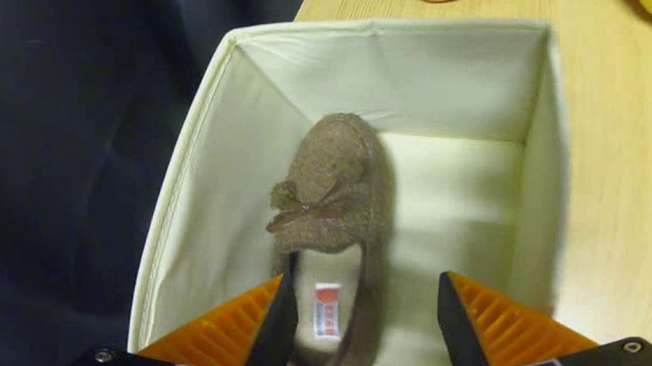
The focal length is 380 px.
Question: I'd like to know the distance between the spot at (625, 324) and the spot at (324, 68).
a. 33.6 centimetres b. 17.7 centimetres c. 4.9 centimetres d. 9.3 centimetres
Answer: a

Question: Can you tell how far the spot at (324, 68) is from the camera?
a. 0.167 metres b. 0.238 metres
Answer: b

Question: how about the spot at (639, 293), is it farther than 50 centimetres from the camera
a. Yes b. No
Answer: b

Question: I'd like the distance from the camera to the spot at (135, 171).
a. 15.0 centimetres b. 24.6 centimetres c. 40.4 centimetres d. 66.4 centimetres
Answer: d

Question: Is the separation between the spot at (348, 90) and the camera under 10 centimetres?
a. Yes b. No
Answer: b

